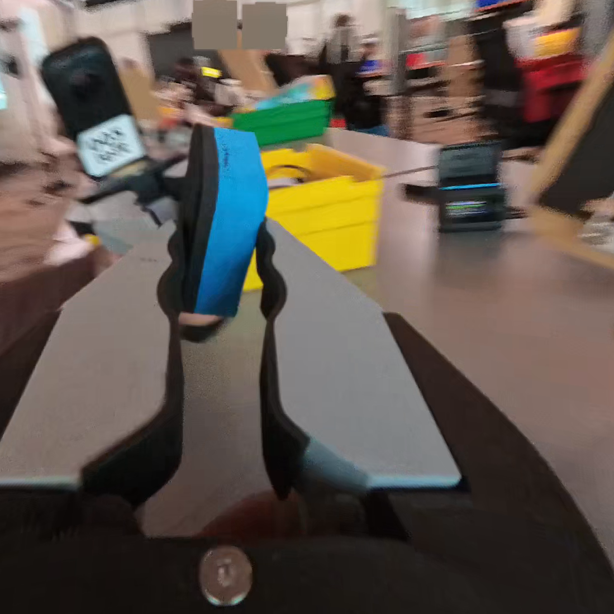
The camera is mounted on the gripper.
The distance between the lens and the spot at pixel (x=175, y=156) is 26.1 centimetres.
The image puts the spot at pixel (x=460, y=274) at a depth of 46.1 centimetres.
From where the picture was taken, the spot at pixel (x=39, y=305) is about 32.9 centimetres away.
